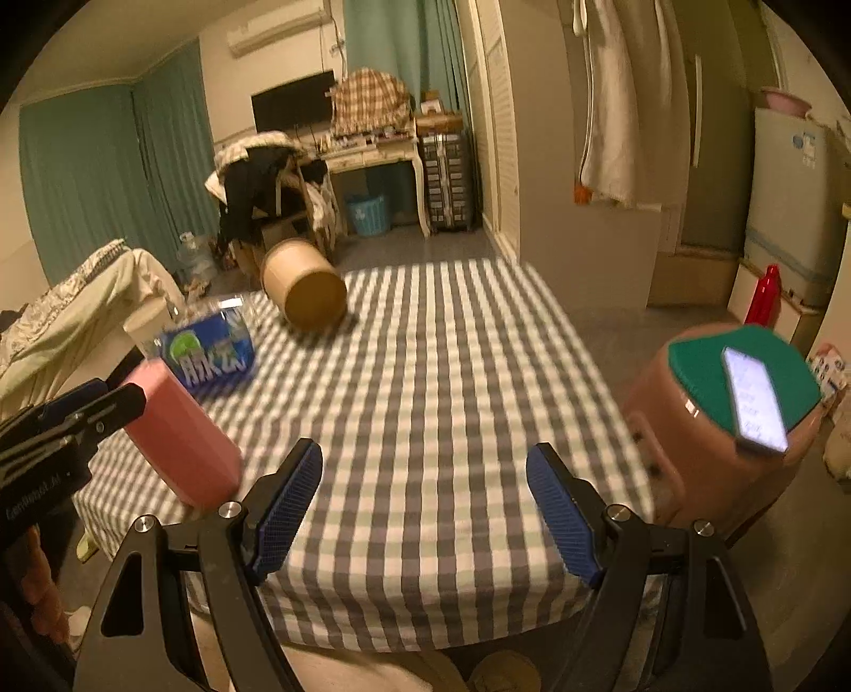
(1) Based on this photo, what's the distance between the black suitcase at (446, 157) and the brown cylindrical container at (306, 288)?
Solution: Estimated: 193.0 cm.
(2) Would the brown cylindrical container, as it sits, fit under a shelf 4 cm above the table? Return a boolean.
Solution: false
